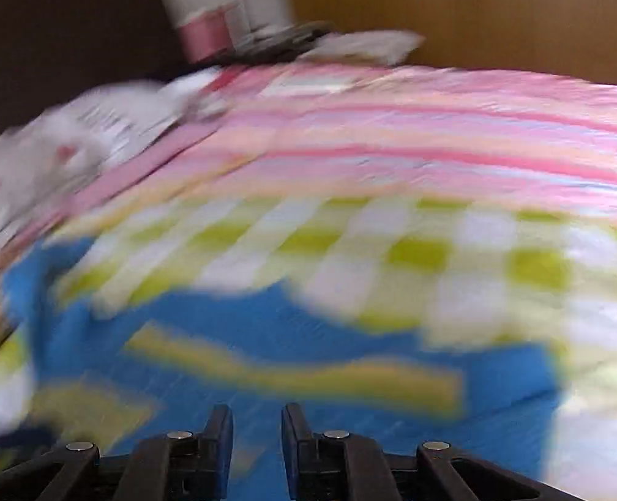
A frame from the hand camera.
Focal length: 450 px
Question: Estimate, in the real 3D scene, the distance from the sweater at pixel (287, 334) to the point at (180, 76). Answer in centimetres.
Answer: 131.2 centimeters

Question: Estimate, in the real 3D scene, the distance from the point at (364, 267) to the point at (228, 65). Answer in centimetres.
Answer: 122.1 centimeters

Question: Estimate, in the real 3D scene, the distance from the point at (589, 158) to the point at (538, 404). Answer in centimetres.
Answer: 48.2 centimeters

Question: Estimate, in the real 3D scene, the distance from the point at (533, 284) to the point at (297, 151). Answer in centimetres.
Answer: 48.2 centimeters

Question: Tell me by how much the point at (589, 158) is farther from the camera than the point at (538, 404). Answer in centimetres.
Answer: 32.4 centimeters

